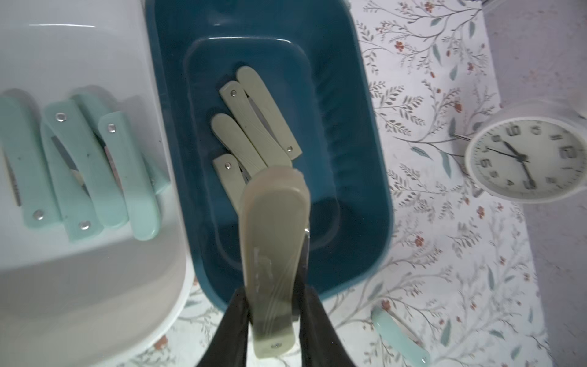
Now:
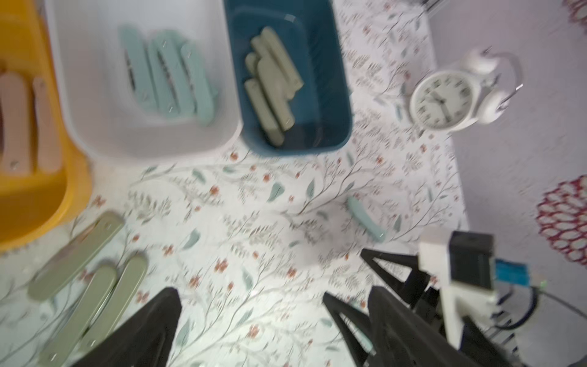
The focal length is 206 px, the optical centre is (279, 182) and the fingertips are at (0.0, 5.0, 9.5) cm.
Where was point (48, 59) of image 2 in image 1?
out of view
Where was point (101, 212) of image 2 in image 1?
out of view
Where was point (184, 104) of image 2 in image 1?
[108, 212]
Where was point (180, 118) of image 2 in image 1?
[102, 236]
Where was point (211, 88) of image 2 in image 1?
[155, 177]
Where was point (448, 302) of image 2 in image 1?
out of view
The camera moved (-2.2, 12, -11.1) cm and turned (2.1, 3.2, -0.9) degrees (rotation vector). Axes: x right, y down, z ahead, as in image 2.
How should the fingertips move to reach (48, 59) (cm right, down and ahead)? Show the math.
In image 1: out of view, so can't triangulate
Depth by eye ~ 17.6 cm
Right of the camera ~ -19.9 cm
Down from the camera ~ -9.9 cm
From the fingertips = (right, down, depth) - fingertips = (-19.9, -9.9, 17.6) - (0.0, 5.0, 9.5) = (-19.9, -14.9, 8.1) cm
Is that point where the fingertips would close? no
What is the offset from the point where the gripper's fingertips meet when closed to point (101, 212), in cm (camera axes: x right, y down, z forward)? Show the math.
In image 1: out of view, so can't triangulate
Depth by eye ~ 23.2 cm
Right of the camera ~ -20.1 cm
Down from the camera ~ 3.2 cm
From the fingertips = (right, down, depth) - fingertips = (-20.1, 3.2, 23.2) - (0.0, 5.0, 9.5) = (-20.1, -1.8, 13.7) cm
Is that point where the fingertips would close? no
